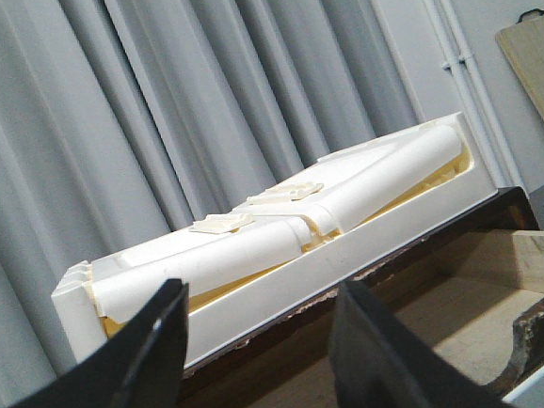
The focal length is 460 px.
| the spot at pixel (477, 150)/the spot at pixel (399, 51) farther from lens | The spot at pixel (399, 51) |
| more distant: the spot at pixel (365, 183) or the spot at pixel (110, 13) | The spot at pixel (110, 13) |
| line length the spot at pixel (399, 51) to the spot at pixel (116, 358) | 42 inches |
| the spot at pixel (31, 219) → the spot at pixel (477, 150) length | 25 inches |
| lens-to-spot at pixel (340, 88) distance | 39 inches |
